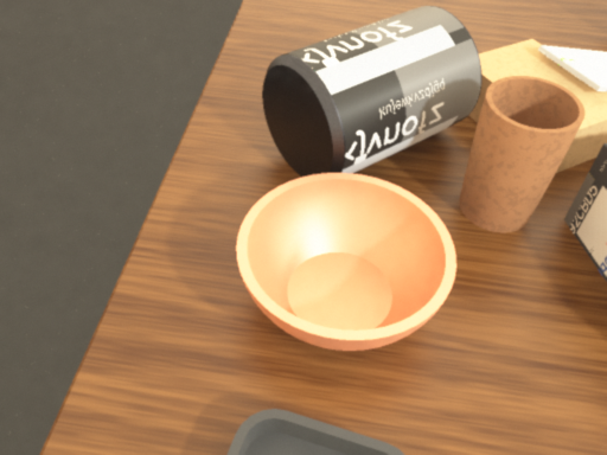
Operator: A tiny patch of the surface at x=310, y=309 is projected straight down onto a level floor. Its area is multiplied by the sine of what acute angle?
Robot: Approx. 90 deg.
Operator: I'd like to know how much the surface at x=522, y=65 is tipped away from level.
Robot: Approx. 0 deg.
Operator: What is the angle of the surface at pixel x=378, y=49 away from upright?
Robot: Approx. 76 deg.
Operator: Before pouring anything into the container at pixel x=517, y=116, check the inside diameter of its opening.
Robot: Approx. 41 mm.
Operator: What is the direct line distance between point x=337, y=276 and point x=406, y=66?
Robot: Approx. 116 mm.
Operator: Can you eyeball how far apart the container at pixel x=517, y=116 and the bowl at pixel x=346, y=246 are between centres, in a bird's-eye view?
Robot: Approx. 112 mm.
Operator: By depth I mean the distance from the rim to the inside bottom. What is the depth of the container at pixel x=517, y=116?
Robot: Approx. 64 mm.
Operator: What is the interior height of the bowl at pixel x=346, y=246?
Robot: Approx. 34 mm.
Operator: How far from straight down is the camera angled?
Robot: Approx. 43 deg.
